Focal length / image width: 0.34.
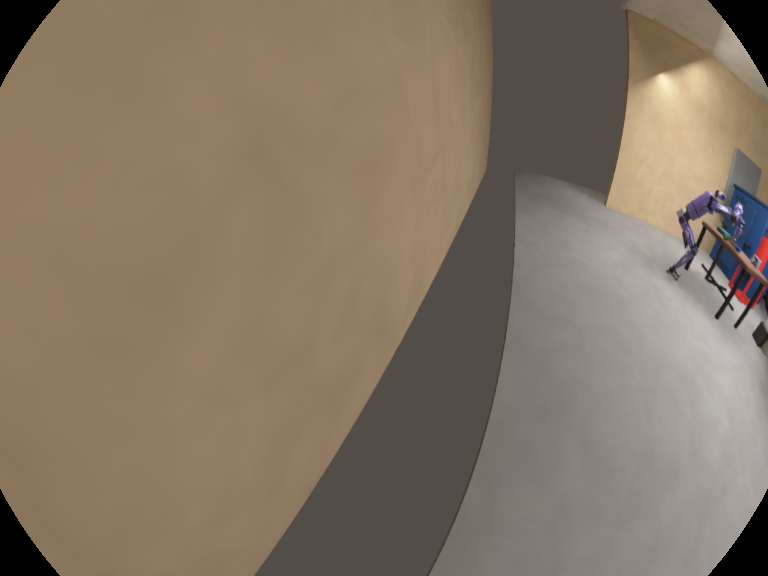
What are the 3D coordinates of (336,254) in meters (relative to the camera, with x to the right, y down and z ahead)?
(-0.122, -0.086, 0.661)

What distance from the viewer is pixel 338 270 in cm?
69.0

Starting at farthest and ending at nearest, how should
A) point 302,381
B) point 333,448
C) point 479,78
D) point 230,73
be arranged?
point 479,78, point 333,448, point 302,381, point 230,73

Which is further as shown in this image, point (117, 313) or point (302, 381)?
point (302, 381)

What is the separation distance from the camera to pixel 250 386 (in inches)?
18.42

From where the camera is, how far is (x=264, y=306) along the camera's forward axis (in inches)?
18.44

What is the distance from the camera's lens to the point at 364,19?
41.8cm

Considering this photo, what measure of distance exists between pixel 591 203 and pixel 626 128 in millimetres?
1637

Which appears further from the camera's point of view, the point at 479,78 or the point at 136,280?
the point at 479,78

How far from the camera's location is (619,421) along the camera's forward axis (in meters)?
0.90

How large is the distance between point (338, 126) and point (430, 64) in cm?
79.7

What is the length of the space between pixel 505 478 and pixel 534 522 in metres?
0.27

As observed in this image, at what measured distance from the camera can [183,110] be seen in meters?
0.21

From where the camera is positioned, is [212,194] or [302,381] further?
[302,381]

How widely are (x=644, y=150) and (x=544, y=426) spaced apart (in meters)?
5.09

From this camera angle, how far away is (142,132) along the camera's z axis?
173 mm

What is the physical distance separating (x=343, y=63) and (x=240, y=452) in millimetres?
923

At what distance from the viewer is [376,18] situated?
1.481 ft

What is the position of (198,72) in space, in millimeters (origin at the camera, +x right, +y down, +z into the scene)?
(-248, -288, 199)

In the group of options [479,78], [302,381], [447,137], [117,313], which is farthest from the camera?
[479,78]

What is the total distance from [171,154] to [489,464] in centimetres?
139.4

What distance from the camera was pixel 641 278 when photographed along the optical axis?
6.058 ft

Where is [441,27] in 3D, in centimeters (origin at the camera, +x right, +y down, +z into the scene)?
(29.9, -135.4, 85.0)
